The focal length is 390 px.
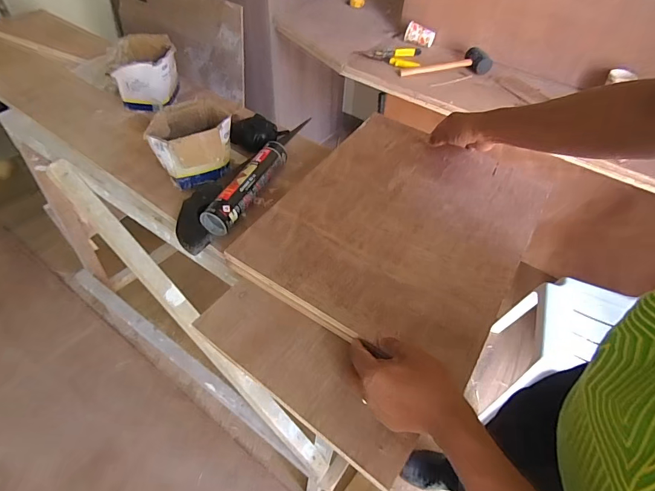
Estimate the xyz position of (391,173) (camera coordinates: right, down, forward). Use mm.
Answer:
(113, -126, 678)

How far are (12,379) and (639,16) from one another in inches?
81.51

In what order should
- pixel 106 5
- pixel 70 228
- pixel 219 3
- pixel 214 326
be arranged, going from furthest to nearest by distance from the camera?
1. pixel 106 5
2. pixel 219 3
3. pixel 70 228
4. pixel 214 326

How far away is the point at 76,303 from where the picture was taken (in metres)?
1.428

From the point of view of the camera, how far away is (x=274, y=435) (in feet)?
2.887

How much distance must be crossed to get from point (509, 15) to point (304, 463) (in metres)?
1.334

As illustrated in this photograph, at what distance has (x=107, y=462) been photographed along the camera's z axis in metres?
1.104

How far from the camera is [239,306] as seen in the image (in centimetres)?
54.0

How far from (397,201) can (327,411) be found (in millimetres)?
344

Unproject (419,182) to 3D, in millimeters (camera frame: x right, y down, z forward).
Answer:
(158, -109, 669)

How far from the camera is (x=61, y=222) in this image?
3.421 ft

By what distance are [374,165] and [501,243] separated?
0.816 ft

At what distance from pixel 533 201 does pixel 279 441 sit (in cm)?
72.8

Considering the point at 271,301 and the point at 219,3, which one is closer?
the point at 271,301

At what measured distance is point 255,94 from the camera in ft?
6.899

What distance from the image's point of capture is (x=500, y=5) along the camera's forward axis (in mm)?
1147

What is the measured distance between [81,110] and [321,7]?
1049 millimetres

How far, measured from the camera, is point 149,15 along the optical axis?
1.635 meters

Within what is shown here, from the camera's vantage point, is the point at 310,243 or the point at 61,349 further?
the point at 61,349

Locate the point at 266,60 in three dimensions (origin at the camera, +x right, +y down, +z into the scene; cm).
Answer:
(-30.8, -93.7, 196.3)

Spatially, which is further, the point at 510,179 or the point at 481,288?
the point at 510,179

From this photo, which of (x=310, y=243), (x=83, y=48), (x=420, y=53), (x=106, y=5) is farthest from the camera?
(x=106, y=5)

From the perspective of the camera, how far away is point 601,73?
110.5cm
